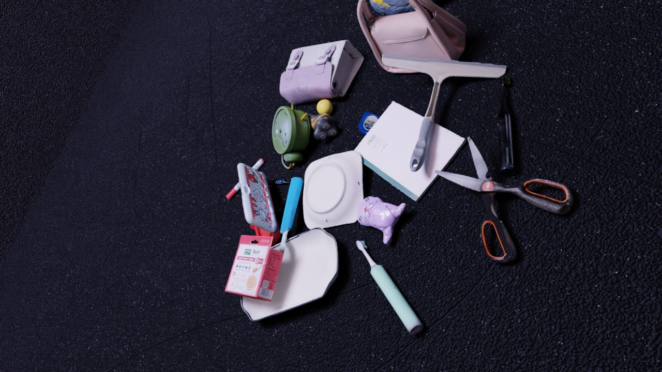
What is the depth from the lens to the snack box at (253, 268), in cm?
100.4
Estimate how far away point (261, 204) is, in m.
1.058
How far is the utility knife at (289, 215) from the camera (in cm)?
105.3
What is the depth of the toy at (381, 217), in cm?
91.5
